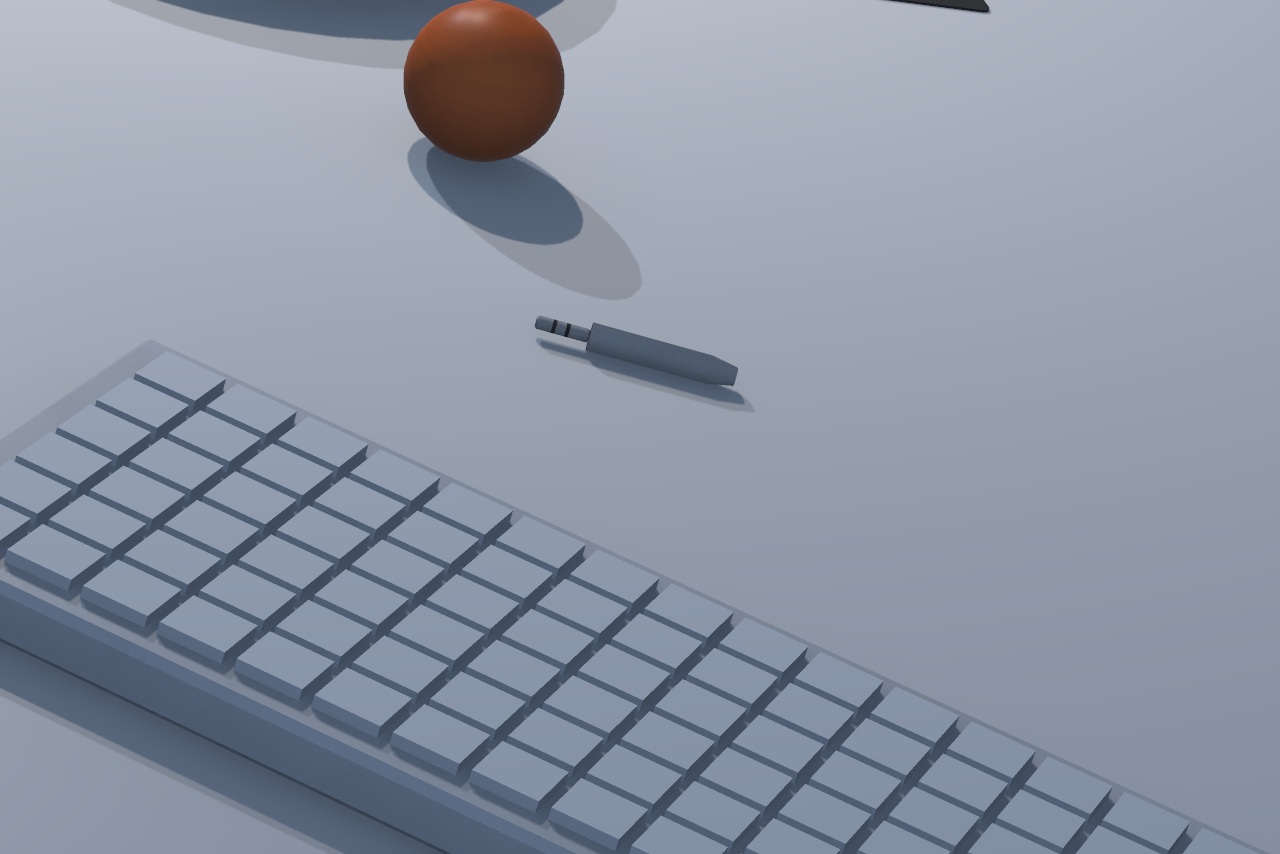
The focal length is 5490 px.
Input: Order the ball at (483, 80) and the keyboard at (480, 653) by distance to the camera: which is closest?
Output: The keyboard.
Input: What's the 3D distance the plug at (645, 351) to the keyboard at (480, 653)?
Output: 0.19 m.
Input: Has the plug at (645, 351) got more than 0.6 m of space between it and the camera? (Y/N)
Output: Y.
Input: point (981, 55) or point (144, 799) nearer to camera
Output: Point (144, 799).
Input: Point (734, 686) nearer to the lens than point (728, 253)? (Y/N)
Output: Y.
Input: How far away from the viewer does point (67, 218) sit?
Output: 1.37 m.
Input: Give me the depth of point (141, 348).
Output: 1.29 m.
